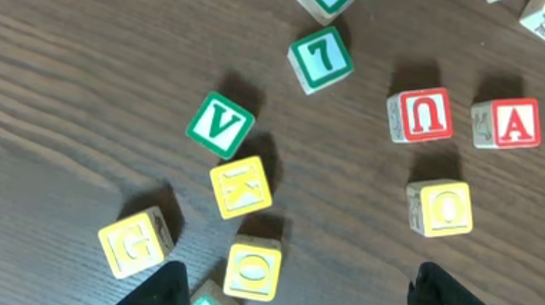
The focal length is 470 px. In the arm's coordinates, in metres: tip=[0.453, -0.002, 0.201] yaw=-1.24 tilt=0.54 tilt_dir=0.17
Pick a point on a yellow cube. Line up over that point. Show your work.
Yellow cube: at (238, 176)
Going straight down, the gripper lands at: (266, 206)
Error right in the image ≈ -0.016 m
Error up in the image ≈ 0.017 m
Image right, in the arm's axes = (cos(yaw), sin(yaw)) = (cos(-1.24), sin(-1.24)) = (0.325, -0.946)
Image up, in the arm's axes = (-sin(yaw), cos(yaw)) = (0.946, 0.325)
Move = error right × image right + error up × image up = -0.016 × (0.325, -0.946) + 0.017 × (0.946, 0.325) = (0.011, 0.021) m
Target = tip + move = (0.453, -0.002) + (0.011, 0.021) = (0.464, 0.019) m
Length of the move = √(0.011² + 0.021²) = 0.024 m
Lined up to begin with (within 0.02 m)? 0.024 ≥ 0.02, so no
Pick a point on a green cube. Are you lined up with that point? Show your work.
Green cube: at (223, 122)
Going straight down, the gripper lands at: (266, 206)
Error right in the image ≈ -0.025 m
Error up in the image ≈ 0.049 m
Image right, in the arm's axes = (cos(yaw), sin(yaw)) = (cos(-1.24), sin(-1.24)) = (0.325, -0.946)
Image up, in the arm's axes = (-sin(yaw), cos(yaw)) = (0.946, 0.325)
Move = error right × image right + error up × image up = -0.025 × (0.325, -0.946) + 0.049 × (0.946, 0.325) = (0.038, 0.040) m
Target = tip + move = (0.453, -0.002) + (0.038, 0.040) = (0.491, 0.038) m
Length of the move = √(0.038² + 0.040²) = 0.055 m
Lined up (within 0.02 m)? 0.055 ≥ 0.02, so no
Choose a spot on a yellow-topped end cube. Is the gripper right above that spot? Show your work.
Yellow-topped end cube: at (439, 196)
Going straight down, the gripper lands at: (266, 206)
Error right in the image ≈ 0.103 m
Error up in the image ≈ 0.006 m
Image right, in the arm's axes = (cos(yaw), sin(yaw)) = (cos(-1.24), sin(-1.24)) = (0.325, -0.946)
Image up, in the arm's axes = (-sin(yaw), cos(yaw)) = (0.946, 0.325)
Move = error right × image right + error up × image up = 0.103 × (0.325, -0.946) + 0.006 × (0.946, 0.325) = (0.039, -0.095) m
Target = tip + move = (0.453, -0.002) + (0.039, -0.095) = (0.492, -0.097) m
Length of the move = √(0.039² + (-0.095)²) = 0.103 m
Lined up (within 0.02 m)? 0.103 ≥ 0.02, so no
